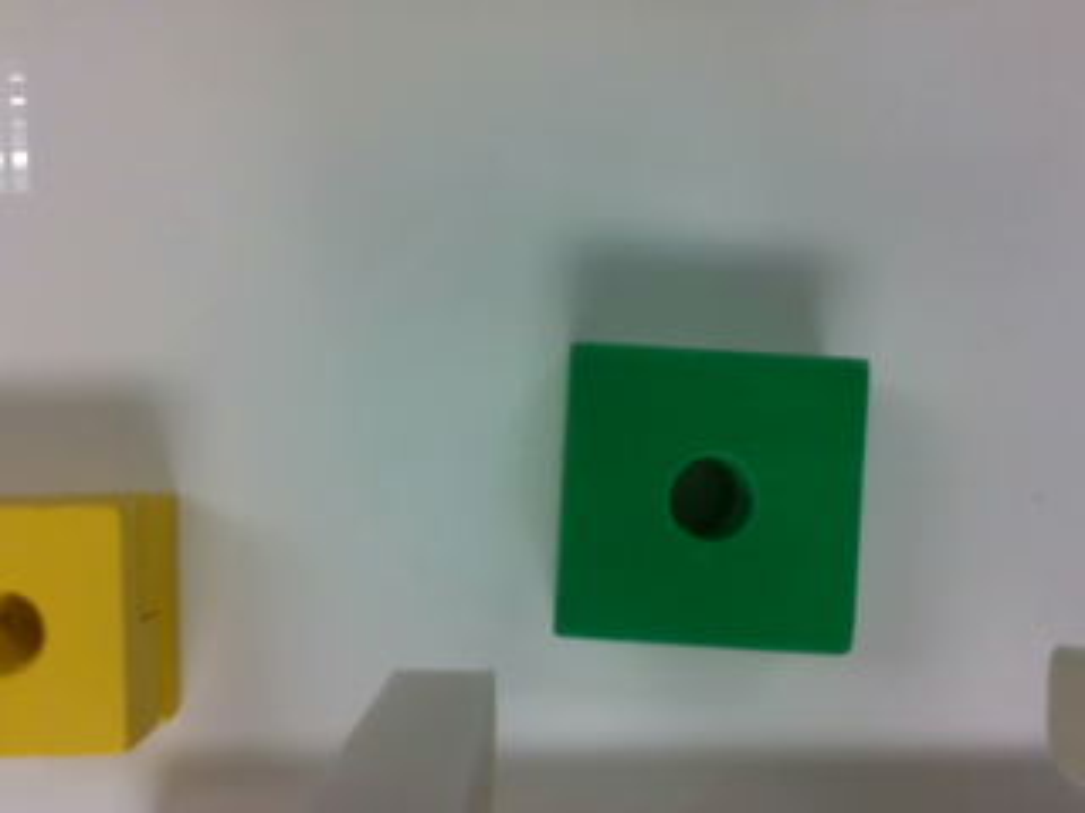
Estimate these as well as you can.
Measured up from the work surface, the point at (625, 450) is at 1 inch.
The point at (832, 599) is 1 inch above the work surface.
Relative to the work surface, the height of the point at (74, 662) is 1 inch.
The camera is 9 inches above the work surface.
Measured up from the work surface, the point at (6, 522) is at 1 inch.
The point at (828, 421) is 1 inch above the work surface.
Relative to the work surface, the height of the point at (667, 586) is 1 inch.
